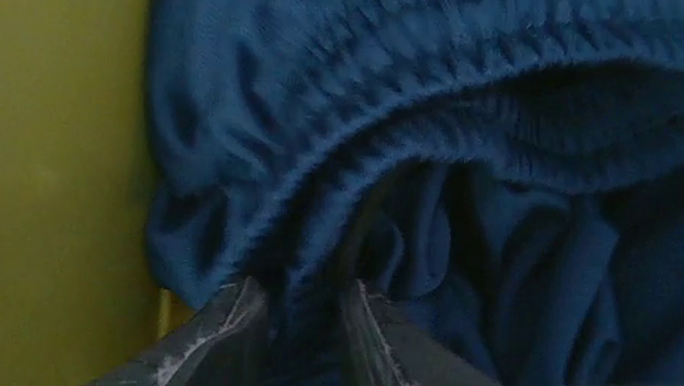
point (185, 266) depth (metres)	0.178
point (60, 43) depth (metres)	0.147
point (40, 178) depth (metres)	0.146
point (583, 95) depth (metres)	0.152
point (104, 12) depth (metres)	0.162
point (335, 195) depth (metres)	0.136
